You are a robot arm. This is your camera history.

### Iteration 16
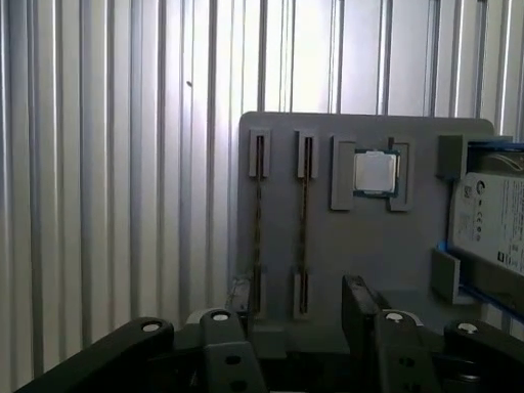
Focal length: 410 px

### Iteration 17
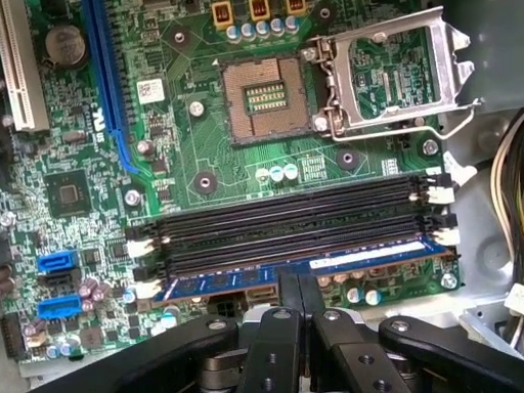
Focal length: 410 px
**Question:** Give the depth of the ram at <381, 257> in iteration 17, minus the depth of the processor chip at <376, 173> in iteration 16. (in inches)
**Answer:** -5.2 inches

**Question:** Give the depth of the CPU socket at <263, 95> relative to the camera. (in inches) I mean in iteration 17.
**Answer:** 8.1 inches

